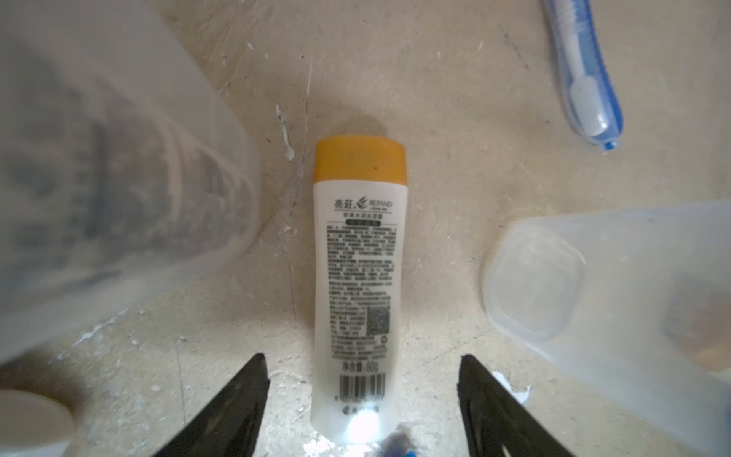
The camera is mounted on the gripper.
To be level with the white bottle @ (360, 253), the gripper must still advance 2.7 centimetres.
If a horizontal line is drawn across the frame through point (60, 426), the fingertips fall above it.
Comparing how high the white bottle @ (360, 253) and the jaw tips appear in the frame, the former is higher.
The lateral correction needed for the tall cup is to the right.
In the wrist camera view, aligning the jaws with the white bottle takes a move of 0.1 centimetres left and 3.1 centimetres up.
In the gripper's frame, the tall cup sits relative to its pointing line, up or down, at 0.7 centimetres up.
